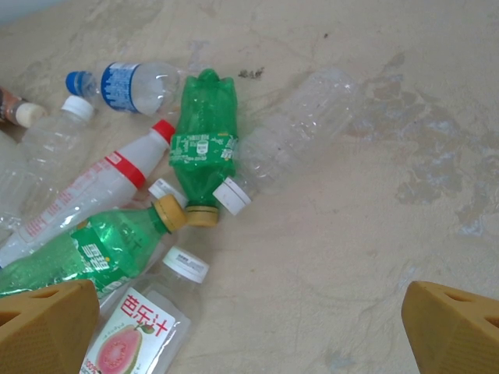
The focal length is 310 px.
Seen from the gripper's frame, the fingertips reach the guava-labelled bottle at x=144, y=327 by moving 0.08 metres left, 0.14 metres down and 0.10 metres forward.
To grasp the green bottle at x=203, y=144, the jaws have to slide left.
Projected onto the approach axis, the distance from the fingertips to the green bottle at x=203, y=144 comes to 0.22 metres.
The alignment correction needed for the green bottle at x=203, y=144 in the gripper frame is 0.05 metres left and 0.03 metres down.
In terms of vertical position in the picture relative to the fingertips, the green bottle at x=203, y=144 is further up.
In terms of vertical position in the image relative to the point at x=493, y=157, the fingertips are further down.
